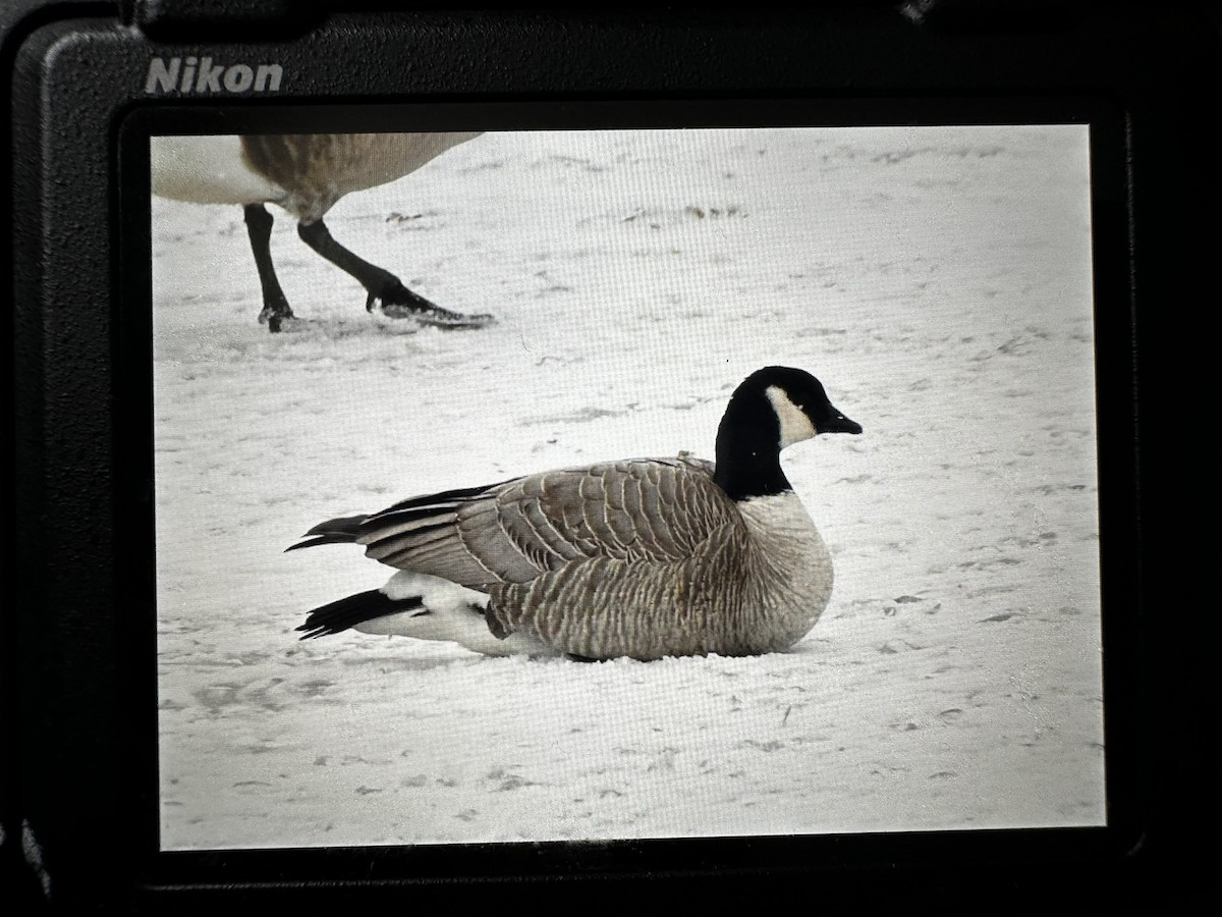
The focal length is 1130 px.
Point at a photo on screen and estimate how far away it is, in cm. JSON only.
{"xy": [597, 380], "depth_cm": 7.5}
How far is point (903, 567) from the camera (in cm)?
7.6
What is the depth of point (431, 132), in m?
0.075
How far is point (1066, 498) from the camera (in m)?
0.077
